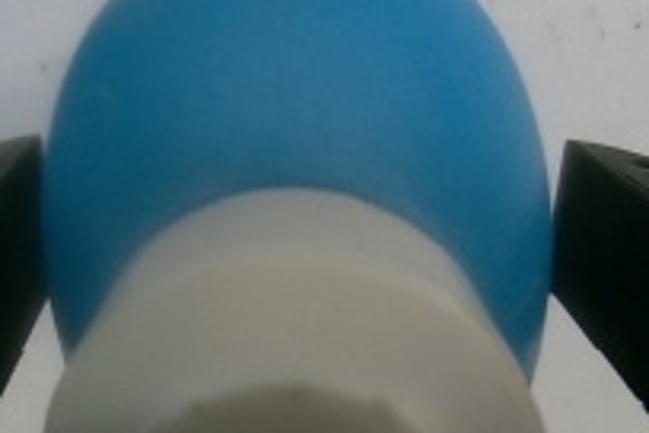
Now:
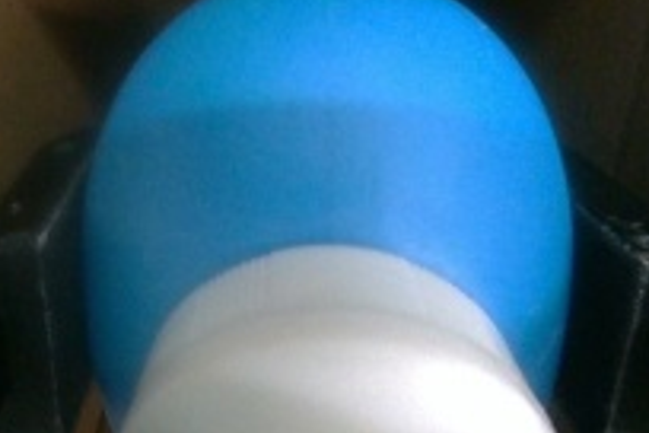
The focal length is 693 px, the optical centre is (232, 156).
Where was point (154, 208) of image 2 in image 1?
moved
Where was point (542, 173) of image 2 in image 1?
moved
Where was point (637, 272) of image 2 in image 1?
on the gripper
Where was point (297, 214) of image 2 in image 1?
moved
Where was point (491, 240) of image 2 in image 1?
moved
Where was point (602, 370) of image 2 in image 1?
on the gripper
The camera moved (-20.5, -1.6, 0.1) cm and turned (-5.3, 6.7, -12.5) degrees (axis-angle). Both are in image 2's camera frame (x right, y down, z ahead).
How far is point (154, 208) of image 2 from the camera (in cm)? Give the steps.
Same point in image 1: it moved, so can't triangulate
Estimated depth ≈ 7.5 cm
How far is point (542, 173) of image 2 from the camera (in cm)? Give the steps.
Same point in image 1: it moved, so can't triangulate
Estimated depth ≈ 7.6 cm
